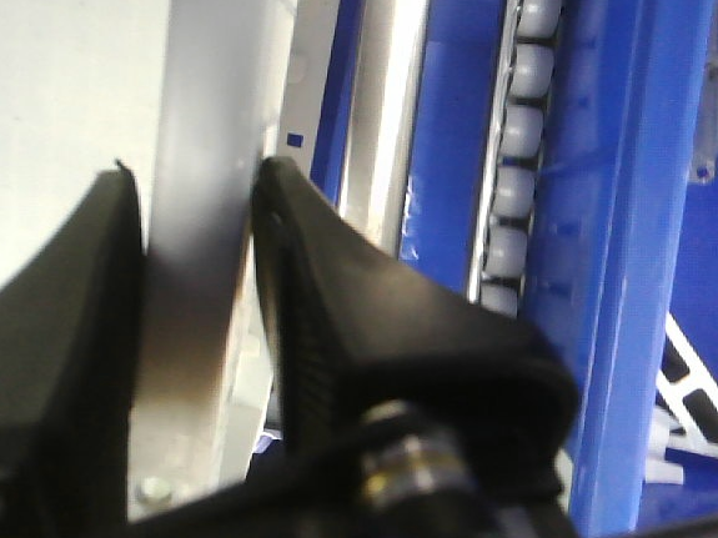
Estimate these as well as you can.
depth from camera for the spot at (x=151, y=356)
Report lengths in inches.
4.1 inches

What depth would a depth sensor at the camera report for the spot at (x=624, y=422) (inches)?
8.4 inches

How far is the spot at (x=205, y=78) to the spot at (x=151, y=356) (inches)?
1.9 inches

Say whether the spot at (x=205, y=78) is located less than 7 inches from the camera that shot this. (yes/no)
yes

